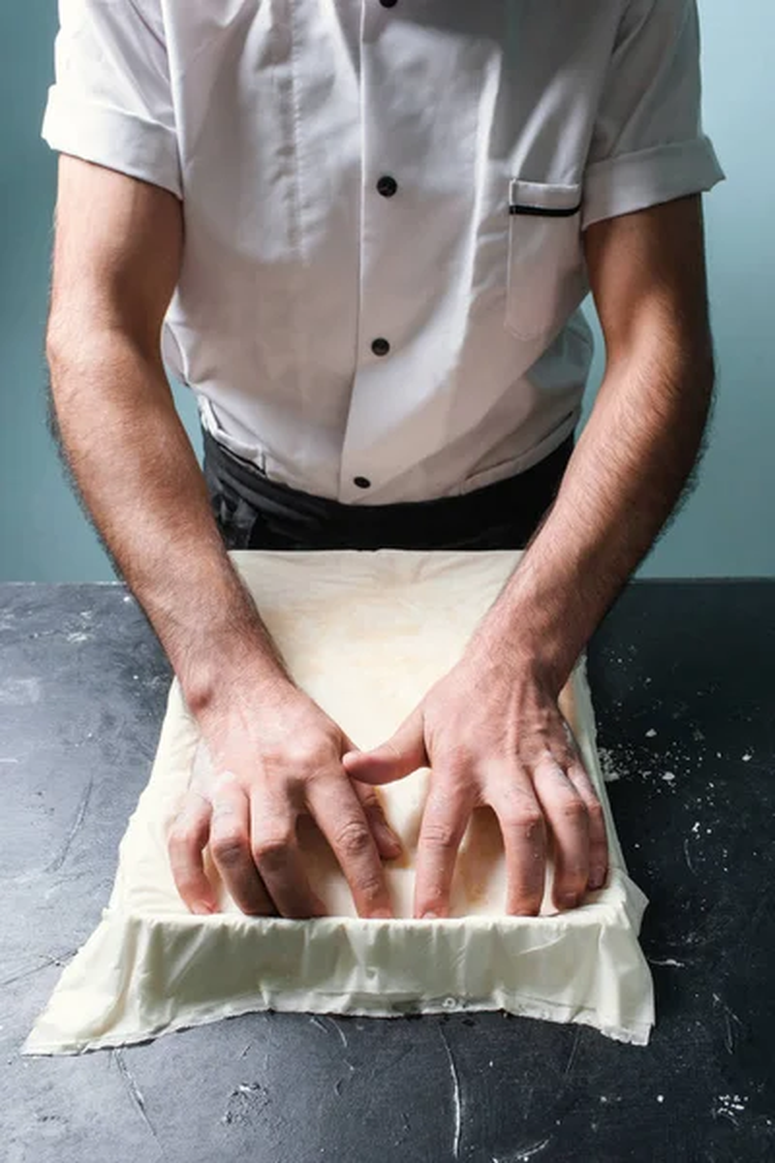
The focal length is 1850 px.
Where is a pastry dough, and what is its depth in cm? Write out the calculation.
Pixel: (355, 958)
Edges: (30, 1051), (582, 667)
Apparent span = √((582 - 30)² + (1051 - 667)²) = 672 px
True span ≈ 50.4 cm
Depth = focal length × true span / apparent span = 1850 × 50.4 / 672 = 138.8 cm
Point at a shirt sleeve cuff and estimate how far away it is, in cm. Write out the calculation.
Pixel: (113, 140)
Edges: (47, 111), (179, 169)
Apparent span = √((179 - 47)² + (169 - 111)²) = 144 px
True span ≈ 13.1 cm
Depth = focal length × true span / apparent span = 1850 × 13.1 / 144 = 168.3 cm
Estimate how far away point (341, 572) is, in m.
1.75
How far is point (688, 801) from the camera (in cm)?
156.8
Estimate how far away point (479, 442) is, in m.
1.89
